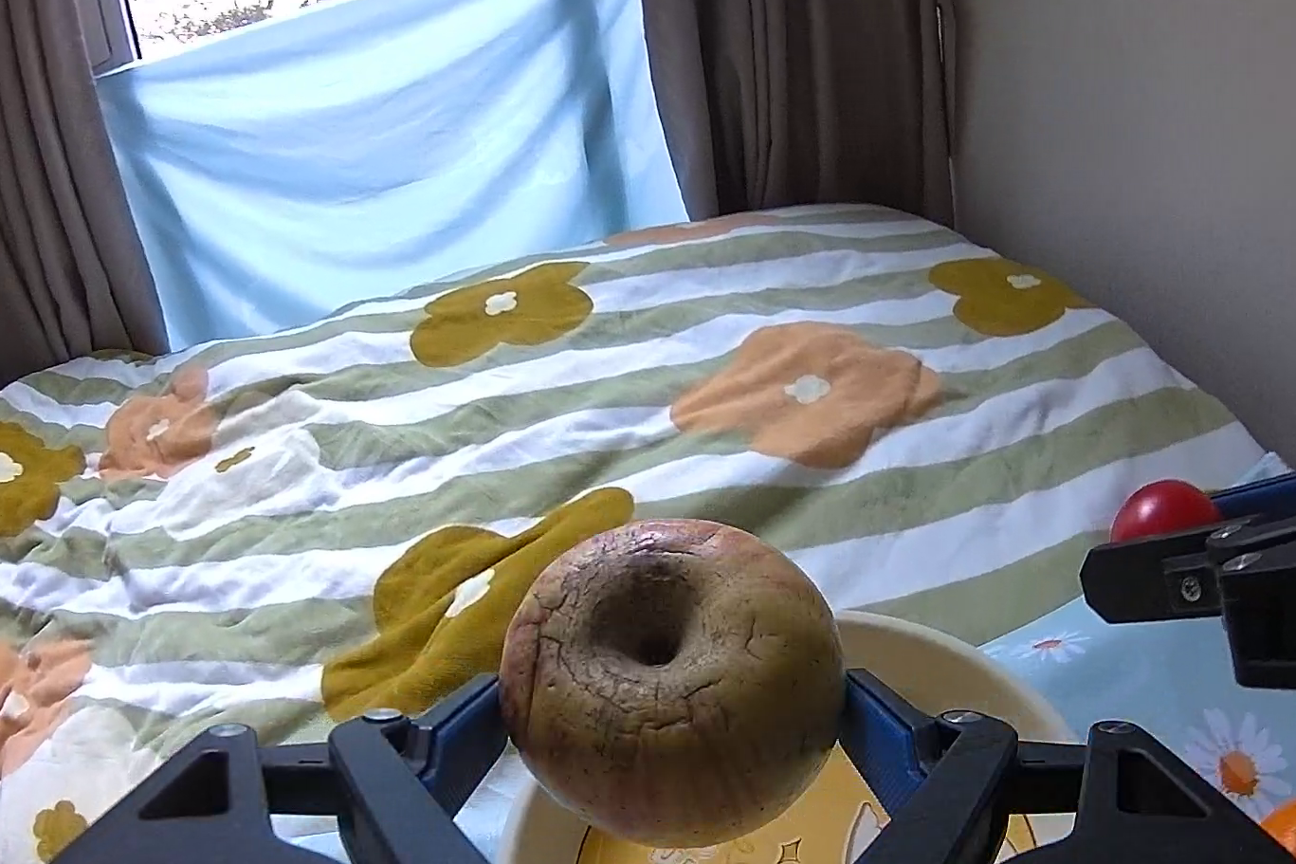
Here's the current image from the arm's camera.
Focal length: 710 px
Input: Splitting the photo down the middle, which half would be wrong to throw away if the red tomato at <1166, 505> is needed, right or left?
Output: right
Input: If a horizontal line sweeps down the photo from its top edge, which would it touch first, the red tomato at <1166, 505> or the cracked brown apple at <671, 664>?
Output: the red tomato
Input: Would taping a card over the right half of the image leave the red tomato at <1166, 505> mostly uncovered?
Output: no
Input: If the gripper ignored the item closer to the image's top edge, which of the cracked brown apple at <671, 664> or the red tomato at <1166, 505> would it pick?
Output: the cracked brown apple
